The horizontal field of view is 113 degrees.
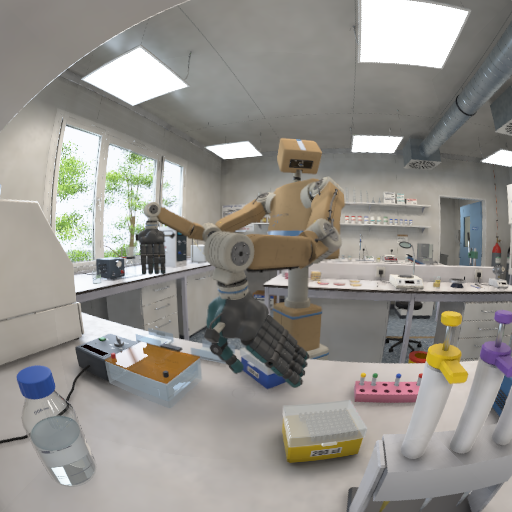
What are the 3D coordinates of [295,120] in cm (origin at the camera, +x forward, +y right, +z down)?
(327.2, 55.2, -189.4)

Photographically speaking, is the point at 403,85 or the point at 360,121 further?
the point at 360,121

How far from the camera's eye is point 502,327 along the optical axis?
13.8 cm

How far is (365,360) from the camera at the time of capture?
2.019 m

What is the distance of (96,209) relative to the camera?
7.470ft

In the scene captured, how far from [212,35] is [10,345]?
2320 millimetres

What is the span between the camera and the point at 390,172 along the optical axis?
4.058 meters

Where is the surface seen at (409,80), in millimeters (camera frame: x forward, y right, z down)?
(1895, 1560, -1784)

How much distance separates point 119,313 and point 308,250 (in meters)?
2.276

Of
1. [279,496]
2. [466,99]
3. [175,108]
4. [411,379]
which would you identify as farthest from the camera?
[175,108]

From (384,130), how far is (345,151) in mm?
1050

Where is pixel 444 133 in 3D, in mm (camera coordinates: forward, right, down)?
(2323, 2281, -1483)

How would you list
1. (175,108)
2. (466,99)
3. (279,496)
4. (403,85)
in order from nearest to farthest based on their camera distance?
(279,496), (466,99), (403,85), (175,108)

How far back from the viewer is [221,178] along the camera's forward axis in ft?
16.601

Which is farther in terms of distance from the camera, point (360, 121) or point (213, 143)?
point (213, 143)

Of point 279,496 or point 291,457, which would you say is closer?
point 279,496

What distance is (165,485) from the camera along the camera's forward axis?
0.828 feet

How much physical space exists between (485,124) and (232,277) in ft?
13.354

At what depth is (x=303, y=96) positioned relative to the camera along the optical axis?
2585 mm

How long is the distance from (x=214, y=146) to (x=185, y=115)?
0.603 m

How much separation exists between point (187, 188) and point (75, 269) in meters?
2.311

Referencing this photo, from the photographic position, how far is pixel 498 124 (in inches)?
66.31

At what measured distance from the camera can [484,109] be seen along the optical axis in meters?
1.915
